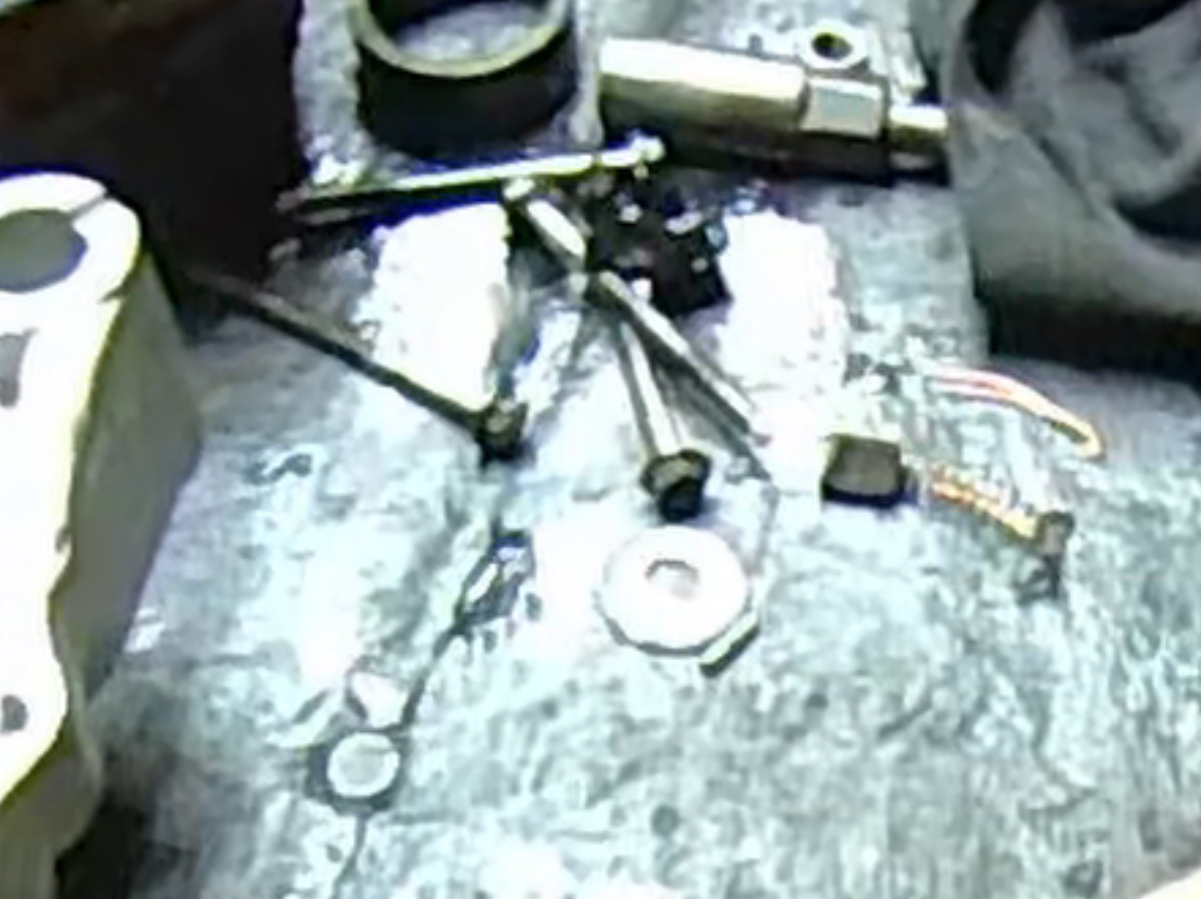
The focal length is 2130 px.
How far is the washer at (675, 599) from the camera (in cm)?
31.7
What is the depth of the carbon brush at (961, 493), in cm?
32.8
